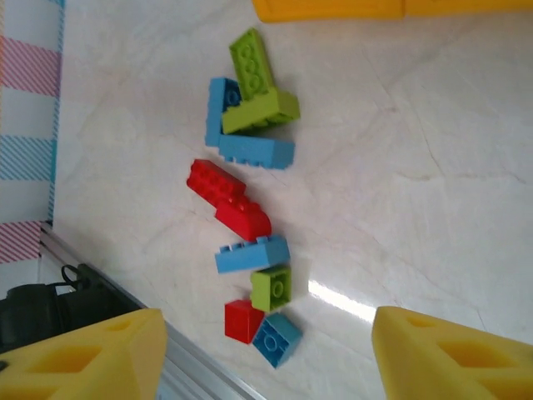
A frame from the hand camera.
Which direction in the image, down or up, should the red lego @ (243, 318) be moved toward the blue brick @ (269, 252)?
Up.

Is the blue brick @ (269, 252) slimmer than 0.01 m?
Nope.

Is the red lego @ (243, 318) wider than a width of 0.06 m?
Nope.

